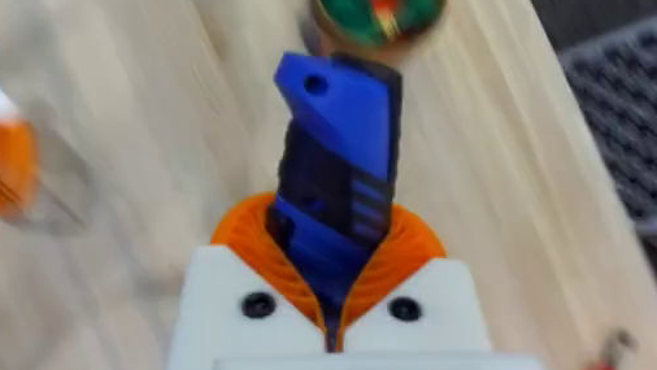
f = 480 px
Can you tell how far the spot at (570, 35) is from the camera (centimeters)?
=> Somewhere near 184.4 centimeters.
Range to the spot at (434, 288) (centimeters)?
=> Somewhere near 13.2 centimeters.
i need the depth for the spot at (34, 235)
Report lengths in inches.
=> About 16.8 inches from the camera.
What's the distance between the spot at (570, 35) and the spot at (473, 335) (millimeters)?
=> Straight line: 2043 millimeters.
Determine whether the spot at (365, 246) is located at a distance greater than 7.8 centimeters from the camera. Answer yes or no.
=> yes
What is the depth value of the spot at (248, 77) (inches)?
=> Somewhere near 19.8 inches.
